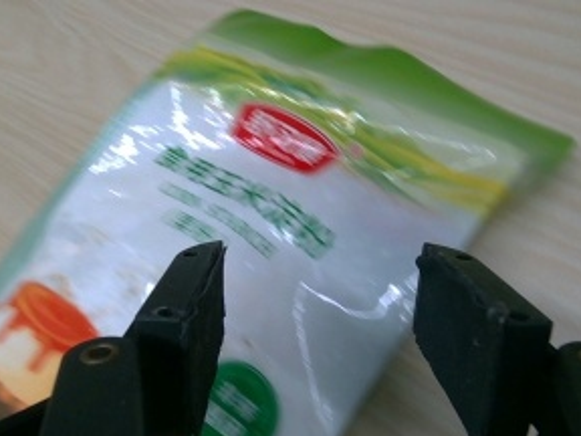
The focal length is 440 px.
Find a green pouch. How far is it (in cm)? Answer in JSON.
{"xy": [255, 265], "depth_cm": 13.0}
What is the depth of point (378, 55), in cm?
17.3
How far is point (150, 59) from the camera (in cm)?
20.9
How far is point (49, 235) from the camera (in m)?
0.143
